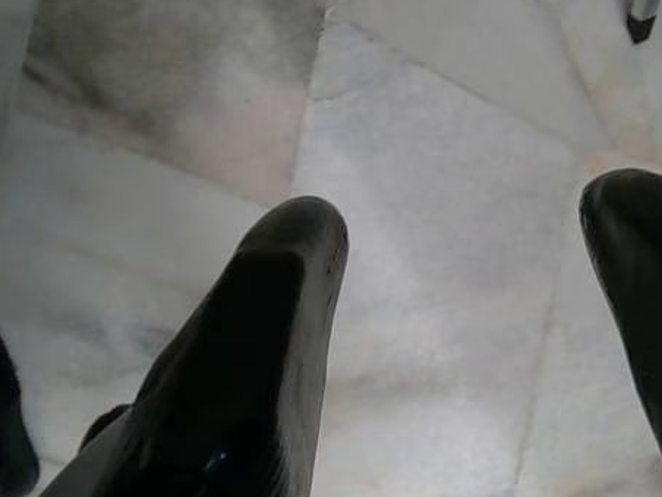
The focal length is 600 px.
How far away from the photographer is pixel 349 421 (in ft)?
2.143

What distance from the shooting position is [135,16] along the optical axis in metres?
0.644

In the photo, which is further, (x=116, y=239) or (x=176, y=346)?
(x=116, y=239)

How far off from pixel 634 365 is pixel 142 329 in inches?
24.09

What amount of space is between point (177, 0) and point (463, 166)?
14.21 inches

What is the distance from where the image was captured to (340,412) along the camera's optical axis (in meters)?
0.653

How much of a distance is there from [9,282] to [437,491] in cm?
50.5

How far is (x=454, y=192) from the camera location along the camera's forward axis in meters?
0.651

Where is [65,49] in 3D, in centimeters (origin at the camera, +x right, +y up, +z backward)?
(-28.2, 21.2, -64.3)

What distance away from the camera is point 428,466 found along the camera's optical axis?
65.6 cm

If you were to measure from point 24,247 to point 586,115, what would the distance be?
629mm

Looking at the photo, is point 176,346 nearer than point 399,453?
Yes

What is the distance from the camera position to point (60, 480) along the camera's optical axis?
0.214 ft

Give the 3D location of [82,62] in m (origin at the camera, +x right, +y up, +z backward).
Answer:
(-0.263, 0.199, -0.643)

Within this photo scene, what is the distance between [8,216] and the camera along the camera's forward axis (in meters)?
0.640

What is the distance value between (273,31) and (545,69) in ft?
1.016

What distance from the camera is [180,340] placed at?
0.065m

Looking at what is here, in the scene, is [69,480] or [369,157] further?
[369,157]

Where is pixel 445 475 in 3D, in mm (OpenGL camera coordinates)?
(128, -250, -657)

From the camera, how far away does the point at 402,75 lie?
64.9 cm

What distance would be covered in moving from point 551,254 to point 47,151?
0.557m
